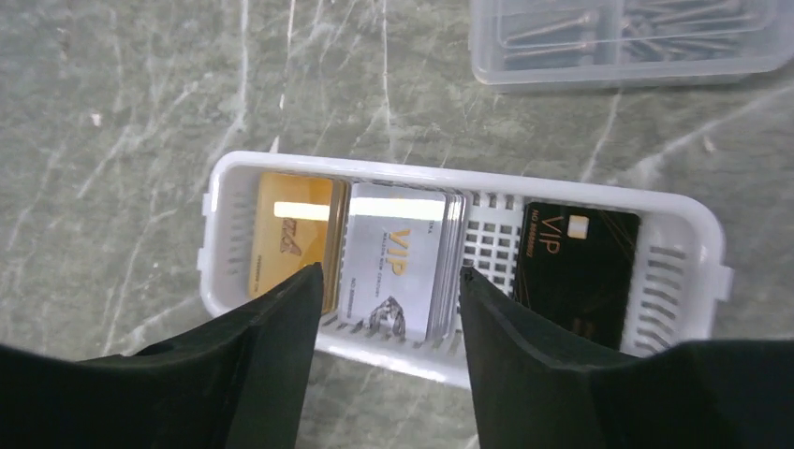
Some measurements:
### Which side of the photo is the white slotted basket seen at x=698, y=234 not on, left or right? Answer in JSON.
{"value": "left"}

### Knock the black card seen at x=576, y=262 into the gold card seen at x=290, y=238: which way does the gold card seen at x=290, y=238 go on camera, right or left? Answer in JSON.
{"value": "left"}

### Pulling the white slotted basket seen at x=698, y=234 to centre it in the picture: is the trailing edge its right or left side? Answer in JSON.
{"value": "right"}

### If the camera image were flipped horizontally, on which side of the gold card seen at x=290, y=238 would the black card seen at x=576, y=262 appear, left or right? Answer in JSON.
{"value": "left"}

